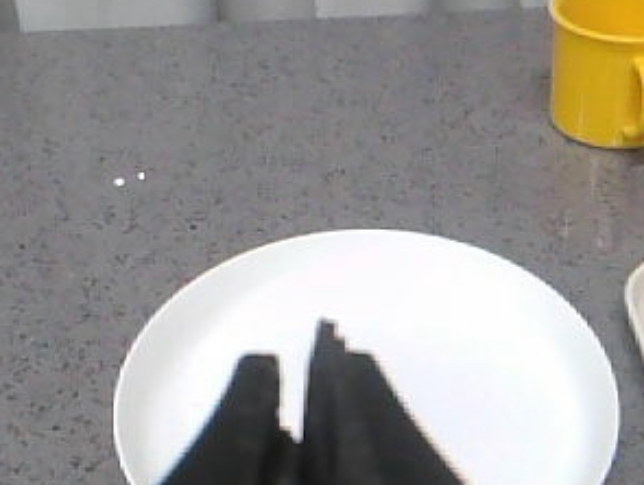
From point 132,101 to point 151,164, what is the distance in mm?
71

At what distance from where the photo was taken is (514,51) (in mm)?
645

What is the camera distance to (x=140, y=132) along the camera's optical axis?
59.3cm

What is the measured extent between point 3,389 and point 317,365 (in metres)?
0.346

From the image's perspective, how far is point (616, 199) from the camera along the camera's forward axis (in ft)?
1.706

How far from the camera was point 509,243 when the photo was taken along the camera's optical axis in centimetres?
49.8

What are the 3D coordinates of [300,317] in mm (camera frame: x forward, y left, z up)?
(460, 9, -32)

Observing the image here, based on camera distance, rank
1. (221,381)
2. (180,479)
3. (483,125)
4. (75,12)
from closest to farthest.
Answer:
(180,479) < (221,381) < (483,125) < (75,12)

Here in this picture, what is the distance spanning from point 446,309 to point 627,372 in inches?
3.03

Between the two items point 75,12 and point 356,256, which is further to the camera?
point 75,12

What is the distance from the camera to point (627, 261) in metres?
0.483

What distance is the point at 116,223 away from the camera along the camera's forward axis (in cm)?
52.5

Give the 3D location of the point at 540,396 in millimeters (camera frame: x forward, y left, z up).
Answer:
(417, -84, -59)

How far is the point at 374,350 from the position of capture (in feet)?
1.465

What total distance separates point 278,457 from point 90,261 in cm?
41.1

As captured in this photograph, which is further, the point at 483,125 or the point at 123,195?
the point at 483,125

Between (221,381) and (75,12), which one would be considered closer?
(221,381)

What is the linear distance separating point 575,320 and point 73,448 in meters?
0.200

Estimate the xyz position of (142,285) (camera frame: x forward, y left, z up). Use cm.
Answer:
(48.7, 8.1, -1.9)

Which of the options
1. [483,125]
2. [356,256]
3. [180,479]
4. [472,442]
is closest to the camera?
[180,479]

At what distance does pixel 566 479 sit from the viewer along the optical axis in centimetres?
38.2

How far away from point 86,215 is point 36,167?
0.193ft

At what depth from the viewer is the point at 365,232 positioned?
1.557ft
